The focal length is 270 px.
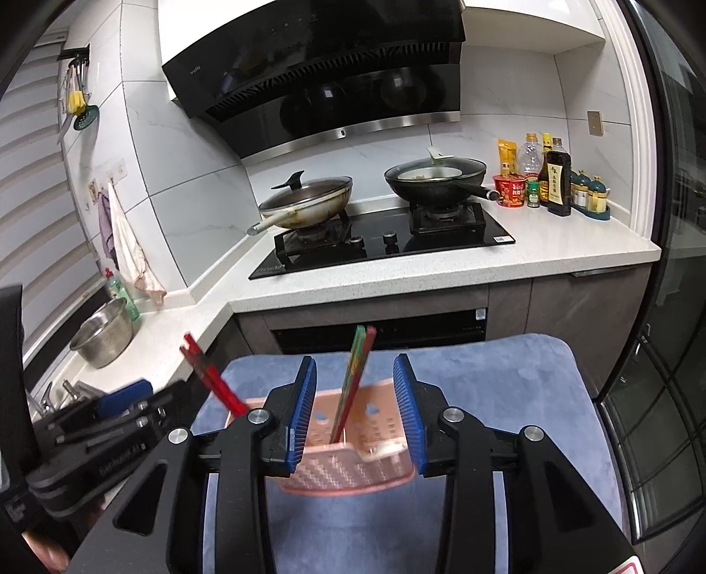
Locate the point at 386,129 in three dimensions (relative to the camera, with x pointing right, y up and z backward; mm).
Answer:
(115, 620, -871)

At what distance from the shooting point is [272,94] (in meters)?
0.710

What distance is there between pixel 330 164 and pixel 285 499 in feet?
3.597

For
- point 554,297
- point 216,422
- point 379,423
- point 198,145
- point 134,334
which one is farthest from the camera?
point 198,145

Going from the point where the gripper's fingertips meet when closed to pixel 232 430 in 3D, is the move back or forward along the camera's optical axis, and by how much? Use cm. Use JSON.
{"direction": "back", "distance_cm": 5.6}

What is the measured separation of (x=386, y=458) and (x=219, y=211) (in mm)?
964

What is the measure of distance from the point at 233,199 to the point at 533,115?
1294mm

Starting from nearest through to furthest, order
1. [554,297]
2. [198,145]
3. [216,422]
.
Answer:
[216,422] < [554,297] < [198,145]

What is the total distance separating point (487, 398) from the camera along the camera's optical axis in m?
0.356

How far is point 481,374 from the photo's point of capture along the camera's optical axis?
394mm

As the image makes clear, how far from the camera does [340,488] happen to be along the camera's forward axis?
11.02 inches

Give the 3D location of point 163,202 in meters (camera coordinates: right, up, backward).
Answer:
(-0.556, 0.273, -0.618)

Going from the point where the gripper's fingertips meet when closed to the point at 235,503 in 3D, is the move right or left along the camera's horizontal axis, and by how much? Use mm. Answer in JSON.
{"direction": "left", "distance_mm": 30}

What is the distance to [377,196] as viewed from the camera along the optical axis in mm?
1076

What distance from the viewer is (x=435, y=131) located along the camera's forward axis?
89.1cm

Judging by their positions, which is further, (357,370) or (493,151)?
(493,151)

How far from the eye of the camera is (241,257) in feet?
3.233

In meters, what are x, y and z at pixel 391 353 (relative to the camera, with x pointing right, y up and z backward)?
(0.065, -0.101, -0.486)

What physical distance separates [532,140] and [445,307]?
2.601 ft

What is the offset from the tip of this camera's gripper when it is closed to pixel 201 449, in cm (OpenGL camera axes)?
(-5.0, -1.2, 6.2)

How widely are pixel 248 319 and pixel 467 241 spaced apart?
0.639 m

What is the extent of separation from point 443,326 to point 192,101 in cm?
104.8

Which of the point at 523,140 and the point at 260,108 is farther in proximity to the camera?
the point at 523,140

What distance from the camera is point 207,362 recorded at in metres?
0.235

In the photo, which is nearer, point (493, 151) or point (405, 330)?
point (405, 330)

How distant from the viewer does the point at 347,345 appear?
0.754m

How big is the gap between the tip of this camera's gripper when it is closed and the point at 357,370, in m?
0.103
